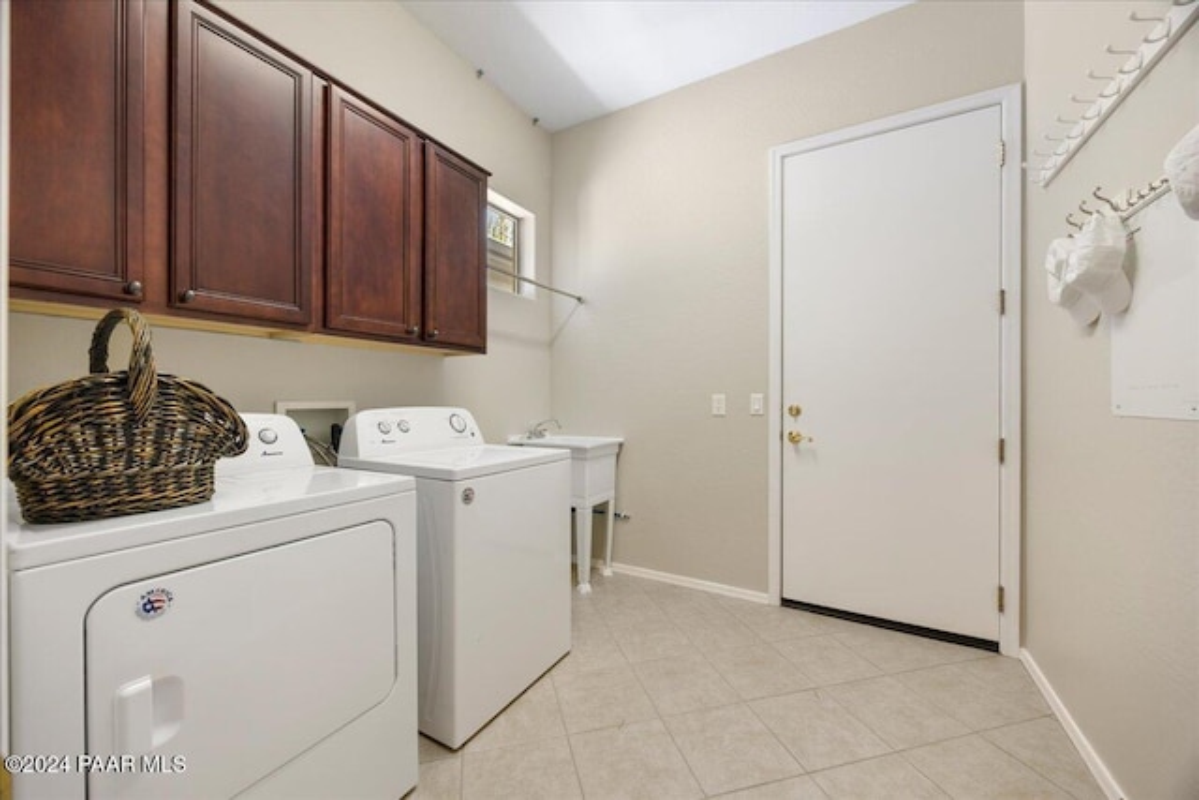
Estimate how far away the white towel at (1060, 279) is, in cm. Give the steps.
Endpoints: (1053, 240), (1087, 331)
True span ≈ 28.7 cm
Span in pixels = √((1087 - 1053)² + (331 - 240)²) = 97 px
Focal length ≈ 480 px
Depth = focal length · true span / span in pixels = 480 · 28.7 / 97 = 142.0 cm
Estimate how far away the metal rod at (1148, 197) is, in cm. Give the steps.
Endpoints: (1121, 214), (1167, 181)
True span ≈ 13.4 cm
Span in pixels = √((1167 - 1121)² + (214 - 181)²) = 57 px
Depth = focal length · true span / span in pixels = 480 · 13.4 / 57 = 112.8 cm
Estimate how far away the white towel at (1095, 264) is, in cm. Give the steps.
Endpoints: (1107, 211), (1111, 317)
True span ≈ 27.1 cm
Span in pixels = √((1111 - 1107)² + (317 - 211)²) = 106 px
Depth = focal length · true span / span in pixels = 480 · 27.1 / 106 = 122.7 cm
